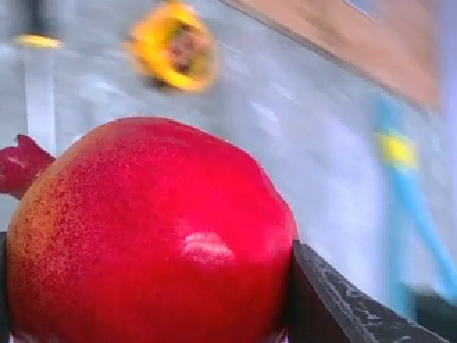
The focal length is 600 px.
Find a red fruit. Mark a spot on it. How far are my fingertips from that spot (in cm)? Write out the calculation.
Where the fingertips would meet: pixel (157, 253), depth ≈ 14.9 cm
Red fruit: pixel (152, 231), depth ≈ 11.9 cm
Forward = object depth − fingertip depth = 11.9 − 14.9 = -3.0 cm
Right of the fingertips ≈ 0.0 cm
Down from the fingertips ≈ -0.8 cm
Total distance = √(forward² + right² + down²) = √((-3.0)² + 0.0² + (-0.8)²) = 3.1 cm
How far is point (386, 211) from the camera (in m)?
0.657
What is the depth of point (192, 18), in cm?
42.7
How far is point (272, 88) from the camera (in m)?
0.524
